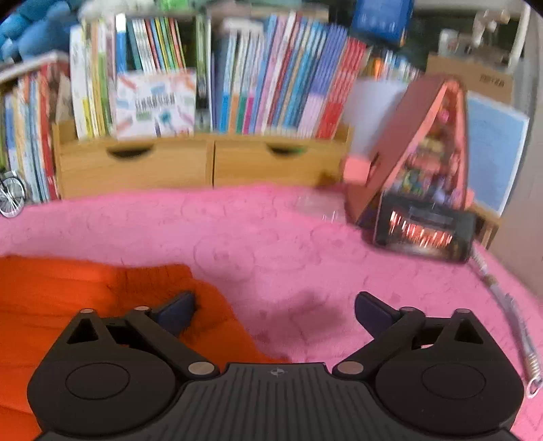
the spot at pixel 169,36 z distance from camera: 28.2 cm
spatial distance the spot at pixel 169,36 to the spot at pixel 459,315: 46.3 cm
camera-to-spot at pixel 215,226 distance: 28.4 cm
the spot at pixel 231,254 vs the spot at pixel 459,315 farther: The spot at pixel 231,254
